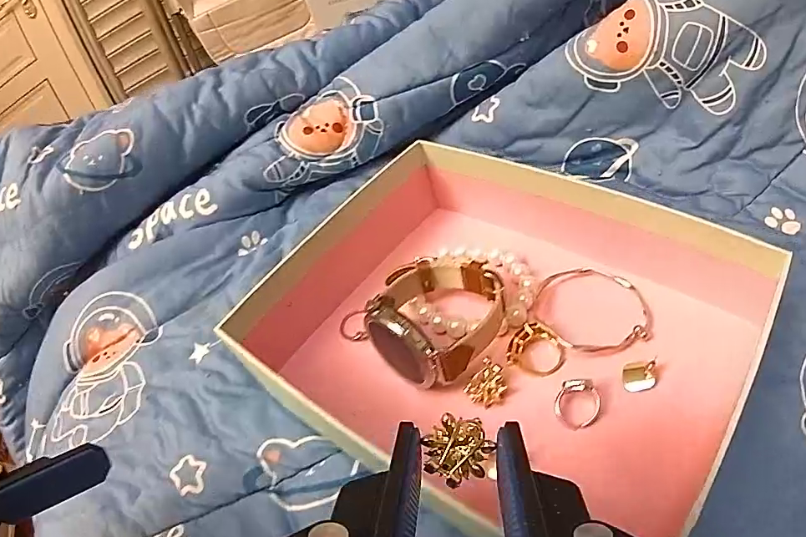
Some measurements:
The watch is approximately 6.3 centimetres in width.
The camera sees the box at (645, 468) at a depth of 18.5 centimetres.
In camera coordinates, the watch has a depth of 20.7 centimetres.
